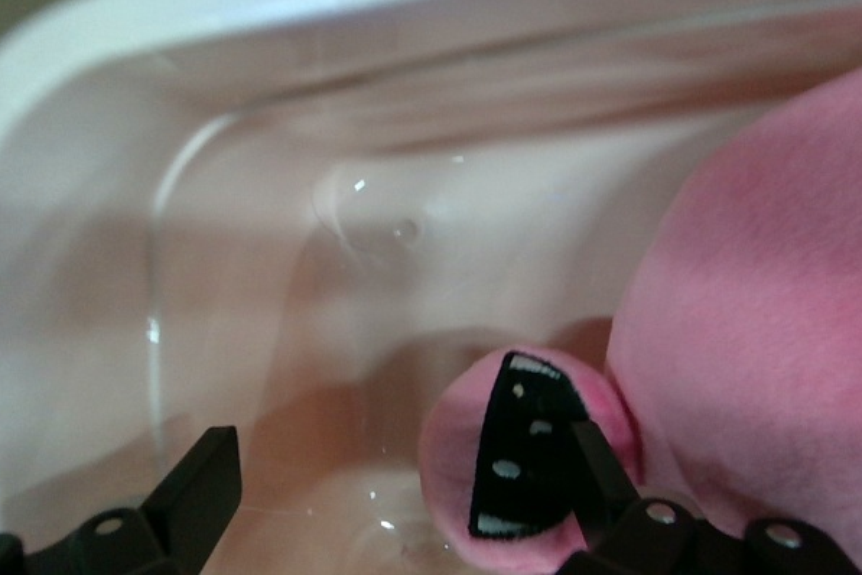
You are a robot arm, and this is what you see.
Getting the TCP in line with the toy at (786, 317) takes 9.1 cm to the right and 4.3 cm up.
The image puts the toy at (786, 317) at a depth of 13.0 cm.
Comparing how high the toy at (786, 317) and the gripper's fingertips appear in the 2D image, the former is higher.
